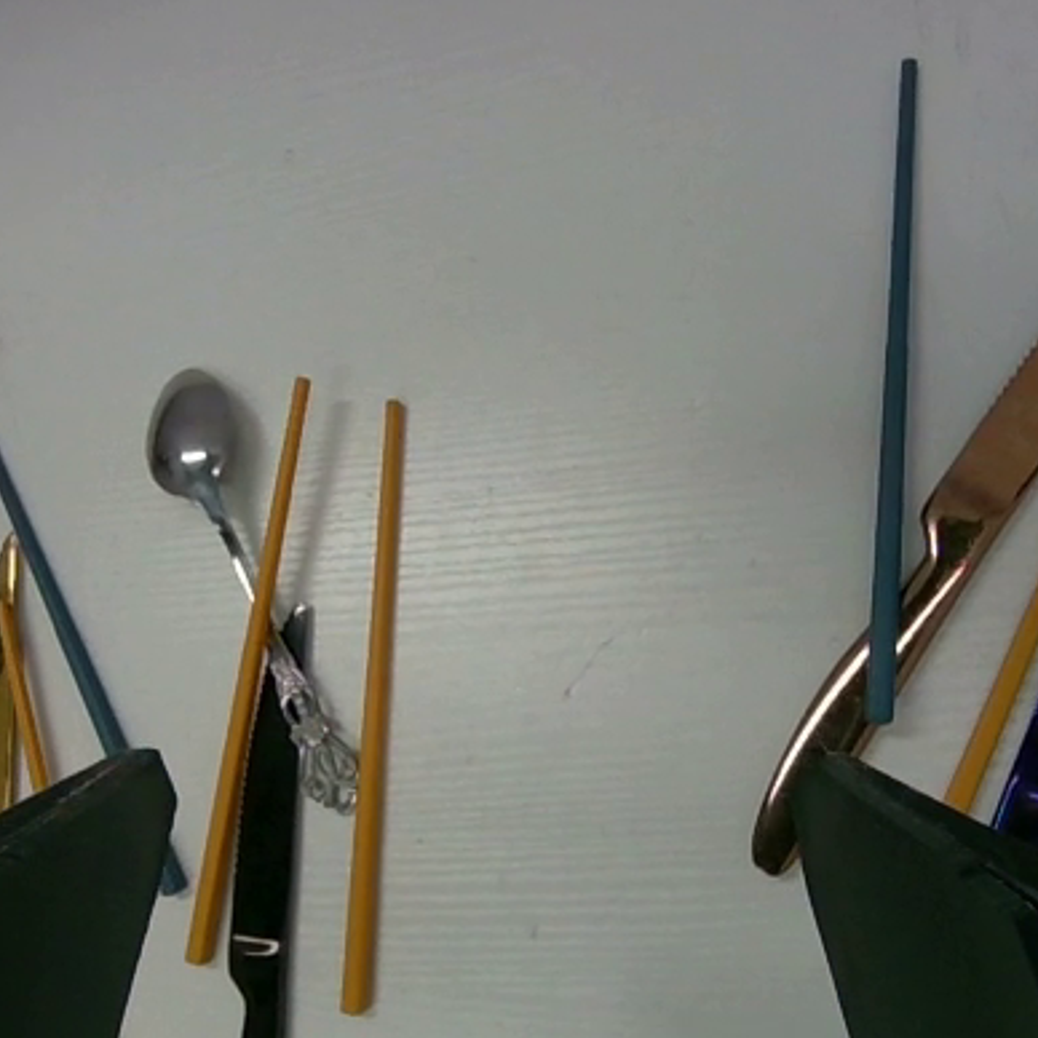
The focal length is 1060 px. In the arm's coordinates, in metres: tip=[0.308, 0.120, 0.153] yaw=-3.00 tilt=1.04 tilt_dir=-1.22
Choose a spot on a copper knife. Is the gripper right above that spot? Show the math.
Copper knife: pixel (1028, 418)
Where the gripper would land: (666, 780)
Offset right in the picture ≈ 0.096 m
Offset up in the picture ≈ 0.091 m
Picture right, in the arm's axes = (cos(yaw), sin(yaw)) = (cos(-3.00), sin(-3.00)) = (-0.990, -0.141)
Picture up, in the arm's axes = (-sin(yaw), cos(yaw)) = (0.141, -0.990)
Move = offset right · picture right + offset up · picture up = 0.096 · (-0.990, -0.141) + 0.091 · (0.141, -0.990) = (-0.082, -0.104) m
Goal = tip + move = (0.308, 0.120) + (-0.082, -0.104) = (0.226, 0.016) m
Length of the move = √((-0.082)² + (-0.104)²) = 0.132 m
Lined up (within 0.02 m)? 0.132 ≥ 0.02, so no
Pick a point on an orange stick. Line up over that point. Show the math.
Orange stick: pixel (226, 806)
Where the gripper would land: (666, 780)
Offset right in the picture ≈ -0.135 m
Offset up in the picture ≈ -0.008 m
Picture right, in the arm's axes = (cos(yaw), sin(yaw)) = (cos(-3.00), sin(-3.00)) = (-0.990, -0.141)
Picture up, in the arm's axes = (-sin(yaw), cos(yaw)) = (0.141, -0.990)
Move = offset right · picture right + offset up · picture up = -0.135 · (-0.990, -0.141) + (-0.008) · (0.141, -0.990) = (0.133, 0.027) m
Goal = tip + move = (0.308, 0.120) + (0.133, 0.027) = (0.441, 0.147) m
Length of the move = √(0.133² + 0.027²) = 0.136 m
Already lined up (within 0.02 m)? 0.136 ≥ 0.02, so no
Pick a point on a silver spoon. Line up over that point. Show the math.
Silver spoon: pixel (191, 442)
Where the gripper would land: (666, 780)
Offset right in the picture ≈ -0.151 m
Offset up in the picture ≈ 0.110 m
Picture right, in the arm's axes = (cos(yaw), sin(yaw)) = (cos(-3.00), sin(-3.00)) = (-0.990, -0.141)
Picture up, in the arm's axes = (-sin(yaw), cos(yaw)) = (0.141, -0.990)
Move = offset right · picture right + offset up · picture up = -0.151 · (-0.990, -0.141) + 0.110 · (0.141, -0.990) = (0.165, -0.088) m
Goal = tip + move = (0.308, 0.120) + (0.165, -0.088) = (0.473, 0.032) m
Length of the move = √(0.165² + (-0.088)²) = 0.187 m
Already lined up (within 0.02 m)? 0.187 ≥ 0.02, so no
